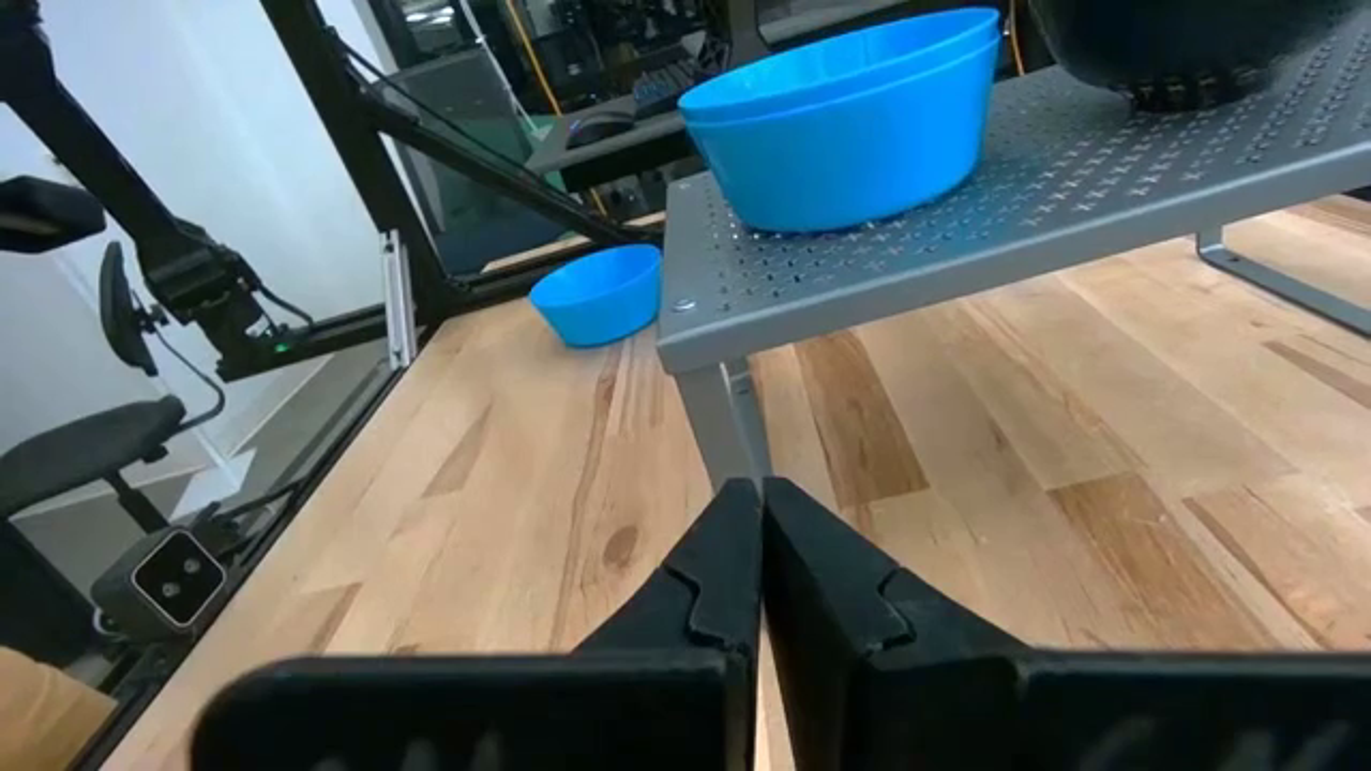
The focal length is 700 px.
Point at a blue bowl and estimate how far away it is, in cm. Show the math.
Position in the image: (840, 161)
Edges: (720, 186), (983, 117)
Span in pixels = sqrt((983 - 720)^2 + (186 - 117)^2) = 272 px
True span ≈ 9.6 cm
Depth = focal length * true span / span in pixels = 700 * 9.6 / 272 = 24.7 cm
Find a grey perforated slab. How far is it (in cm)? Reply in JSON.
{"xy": [1102, 180], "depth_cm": 22.6}
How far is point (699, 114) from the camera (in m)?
0.243
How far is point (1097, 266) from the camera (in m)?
0.459
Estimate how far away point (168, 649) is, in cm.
37.8
